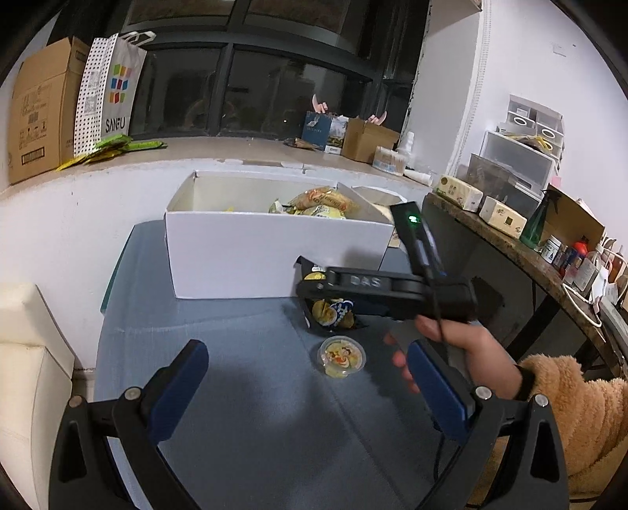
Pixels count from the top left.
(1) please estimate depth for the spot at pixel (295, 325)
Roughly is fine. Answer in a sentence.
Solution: It's 0.29 m away.
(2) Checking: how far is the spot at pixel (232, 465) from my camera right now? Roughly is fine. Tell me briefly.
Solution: Depth: 0.14 m.
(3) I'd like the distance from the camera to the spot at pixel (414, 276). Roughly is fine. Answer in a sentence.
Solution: The spot at pixel (414, 276) sits about 0.18 m away.
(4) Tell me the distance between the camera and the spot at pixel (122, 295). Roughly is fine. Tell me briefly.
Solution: Approximately 0.26 m.
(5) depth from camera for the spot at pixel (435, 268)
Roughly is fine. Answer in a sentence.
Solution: It's 0.18 m away.
